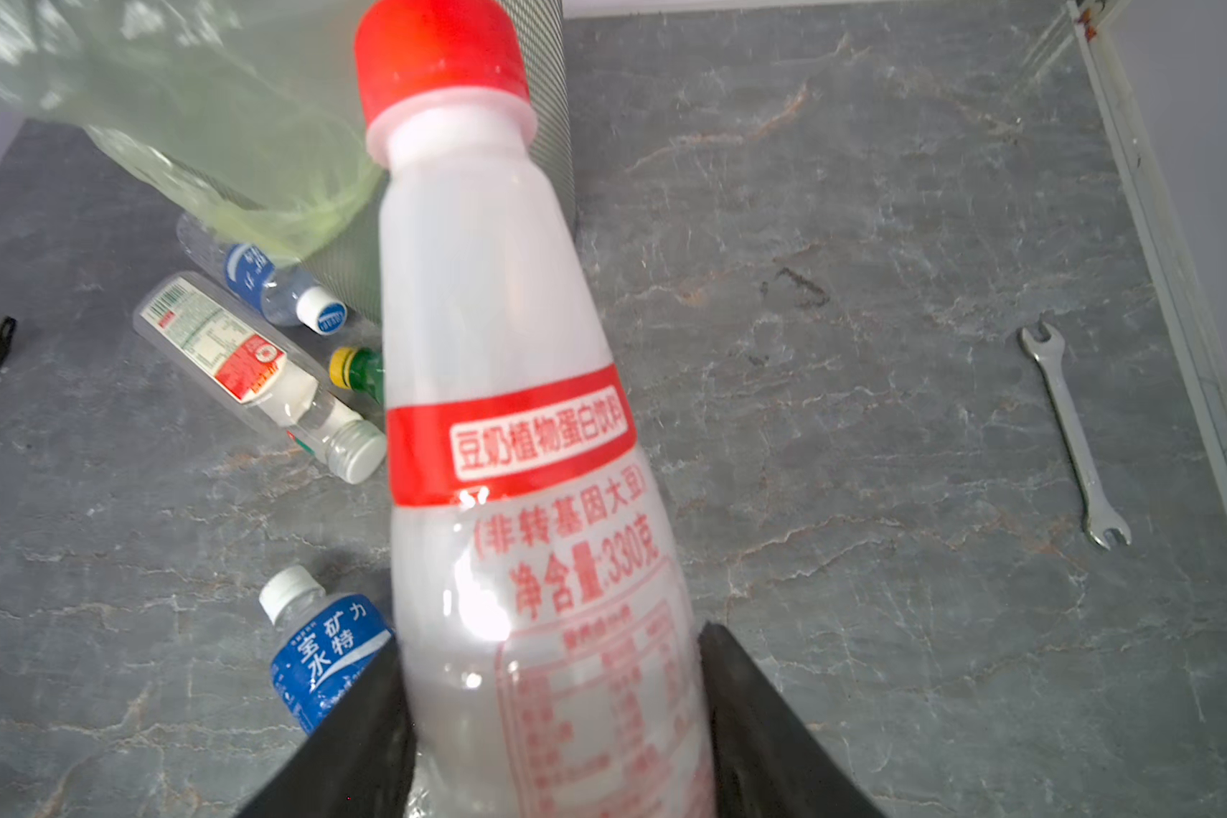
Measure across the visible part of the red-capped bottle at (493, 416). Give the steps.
True size ~ 3.7 cm
Edge pixels: (388, 436), (625, 393)
Apparent size = sqrt((625 - 388)**2 + (436 - 393)**2) = 241 px
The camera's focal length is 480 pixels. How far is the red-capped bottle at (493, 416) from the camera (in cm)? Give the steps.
Depth = focal length * true size / apparent size = 480 * 3.7 / 241 = 7.4 cm
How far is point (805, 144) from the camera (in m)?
0.417
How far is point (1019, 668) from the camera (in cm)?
27.5
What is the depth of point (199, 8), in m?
0.129
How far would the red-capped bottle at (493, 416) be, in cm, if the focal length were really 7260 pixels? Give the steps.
Depth = focal length * true size / apparent size = 7260 * 3.7 / 241 = 111.5 cm
